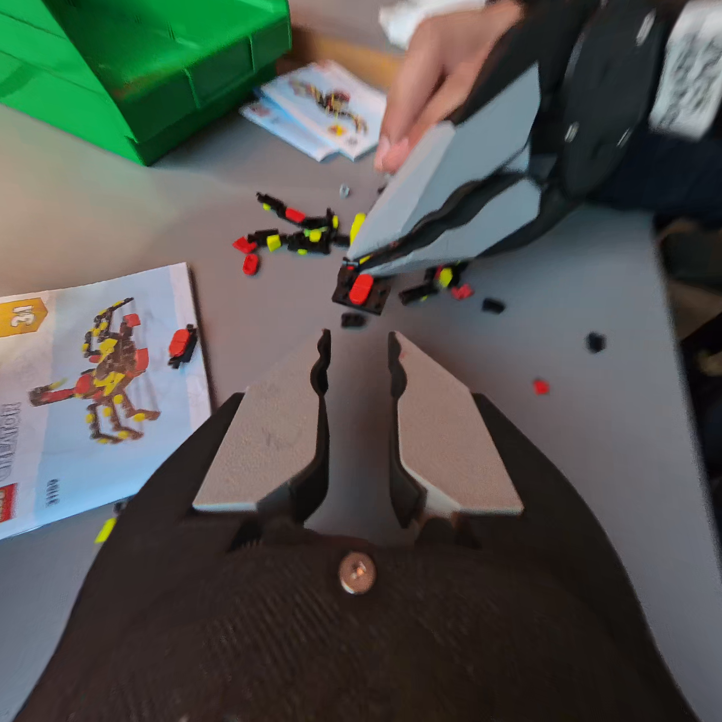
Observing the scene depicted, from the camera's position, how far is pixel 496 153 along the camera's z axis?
13.2 cm

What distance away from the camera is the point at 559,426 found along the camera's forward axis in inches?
7.19

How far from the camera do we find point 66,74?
18.9 centimetres

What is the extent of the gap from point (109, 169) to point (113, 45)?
201 millimetres

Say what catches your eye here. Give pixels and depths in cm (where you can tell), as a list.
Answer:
- green bin (155, 70)
- grey table (274, 351): 18.4 cm
- instruction booklet (97, 391): 15.8 cm
- red rounded tile (361, 289): 15.2 cm

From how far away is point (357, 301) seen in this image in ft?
0.501

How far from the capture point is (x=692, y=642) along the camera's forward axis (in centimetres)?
14.1

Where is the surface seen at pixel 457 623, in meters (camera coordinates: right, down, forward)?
(0.014, 0.039, 0.044)

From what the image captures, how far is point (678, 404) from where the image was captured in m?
0.199

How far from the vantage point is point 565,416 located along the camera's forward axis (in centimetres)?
18.6

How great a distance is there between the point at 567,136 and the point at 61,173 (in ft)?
1.100

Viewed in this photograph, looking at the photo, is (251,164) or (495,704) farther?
(251,164)

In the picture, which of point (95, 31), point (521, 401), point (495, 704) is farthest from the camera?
point (95, 31)

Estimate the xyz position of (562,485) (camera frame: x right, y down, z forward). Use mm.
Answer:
(45, 28, 68)

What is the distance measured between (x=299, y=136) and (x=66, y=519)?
0.322 m

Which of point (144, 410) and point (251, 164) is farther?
point (251, 164)

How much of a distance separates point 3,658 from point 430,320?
0.809 ft

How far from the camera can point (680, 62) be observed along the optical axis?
0.415ft
